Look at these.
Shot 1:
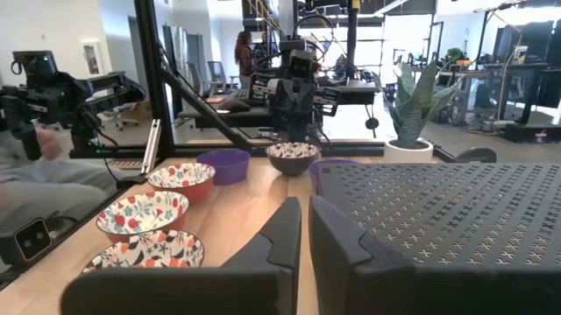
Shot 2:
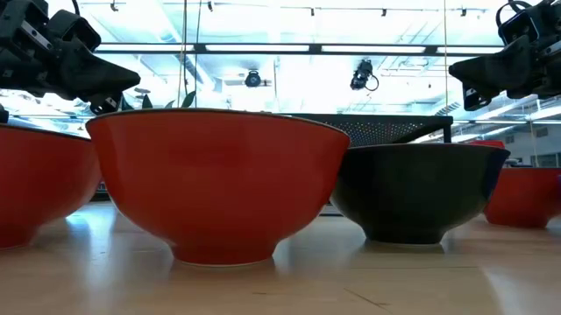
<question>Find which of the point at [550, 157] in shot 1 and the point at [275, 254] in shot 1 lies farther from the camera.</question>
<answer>point at [550, 157] in shot 1</answer>
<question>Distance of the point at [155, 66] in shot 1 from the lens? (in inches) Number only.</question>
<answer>27.8</answer>
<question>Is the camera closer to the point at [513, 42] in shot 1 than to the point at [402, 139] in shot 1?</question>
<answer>no</answer>
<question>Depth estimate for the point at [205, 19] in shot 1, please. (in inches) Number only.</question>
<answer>171.1</answer>
